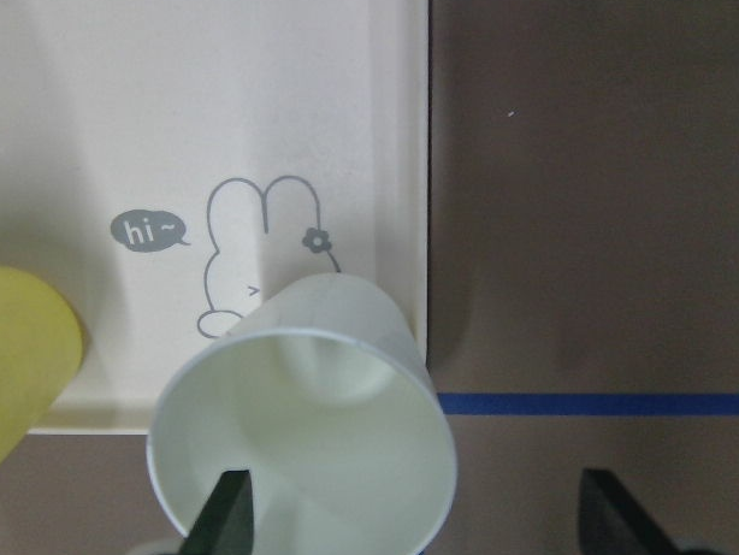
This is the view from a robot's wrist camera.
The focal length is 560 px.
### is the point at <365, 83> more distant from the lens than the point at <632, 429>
no

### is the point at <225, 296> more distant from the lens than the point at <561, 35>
yes

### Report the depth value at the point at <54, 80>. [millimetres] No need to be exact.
about 196 millimeters

